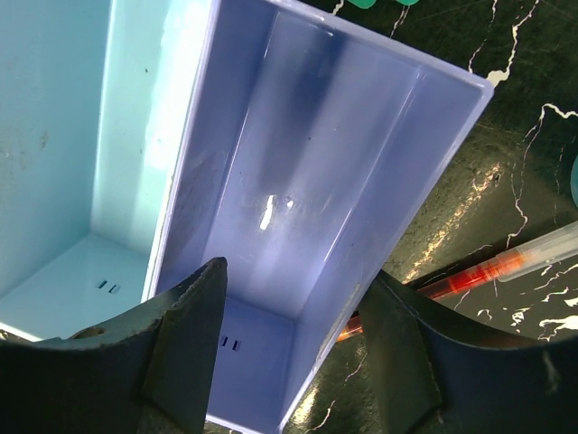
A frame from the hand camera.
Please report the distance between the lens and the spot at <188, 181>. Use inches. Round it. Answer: 5 in
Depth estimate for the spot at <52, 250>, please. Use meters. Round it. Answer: 0.18 m
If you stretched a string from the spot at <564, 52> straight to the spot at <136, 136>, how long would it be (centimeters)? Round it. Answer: 20 cm
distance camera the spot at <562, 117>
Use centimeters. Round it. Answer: 15 cm
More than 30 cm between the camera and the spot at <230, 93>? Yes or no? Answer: no
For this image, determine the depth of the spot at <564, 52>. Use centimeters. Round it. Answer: 14 cm
